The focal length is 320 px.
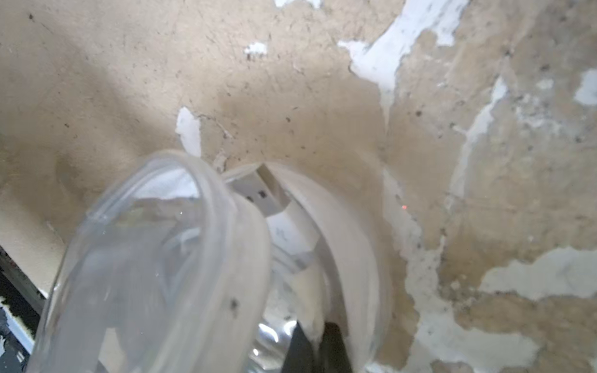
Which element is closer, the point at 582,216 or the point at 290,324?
the point at 582,216

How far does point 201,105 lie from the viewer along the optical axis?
117 millimetres

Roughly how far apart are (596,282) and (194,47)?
0.134 metres

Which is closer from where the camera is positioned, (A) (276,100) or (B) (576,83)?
(B) (576,83)

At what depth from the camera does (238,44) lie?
4.15 inches

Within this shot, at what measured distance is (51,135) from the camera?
6.06 inches

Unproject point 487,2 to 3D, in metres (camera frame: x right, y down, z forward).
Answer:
(0.047, -0.043, 0.076)

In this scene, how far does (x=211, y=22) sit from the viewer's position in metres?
0.108

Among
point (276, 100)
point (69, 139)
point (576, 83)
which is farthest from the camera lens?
point (69, 139)

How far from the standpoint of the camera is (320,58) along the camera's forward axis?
0.096 meters

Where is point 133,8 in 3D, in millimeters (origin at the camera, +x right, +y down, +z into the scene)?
(-62, -63, 120)

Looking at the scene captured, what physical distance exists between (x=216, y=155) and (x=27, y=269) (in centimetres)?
14.3

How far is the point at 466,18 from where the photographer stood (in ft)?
0.256

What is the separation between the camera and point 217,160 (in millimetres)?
118

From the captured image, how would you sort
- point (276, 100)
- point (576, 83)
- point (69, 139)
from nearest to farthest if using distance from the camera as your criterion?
point (576, 83)
point (276, 100)
point (69, 139)

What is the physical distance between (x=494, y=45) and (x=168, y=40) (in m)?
0.106

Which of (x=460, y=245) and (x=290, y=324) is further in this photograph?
(x=290, y=324)

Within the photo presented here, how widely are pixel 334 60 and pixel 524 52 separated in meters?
0.049

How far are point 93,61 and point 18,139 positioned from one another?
68mm

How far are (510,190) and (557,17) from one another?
0.040 m

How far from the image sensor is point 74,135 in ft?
0.484

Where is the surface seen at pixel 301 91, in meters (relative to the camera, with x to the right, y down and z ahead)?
(0.001, -0.028, 0.100)

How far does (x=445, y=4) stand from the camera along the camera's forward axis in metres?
0.079
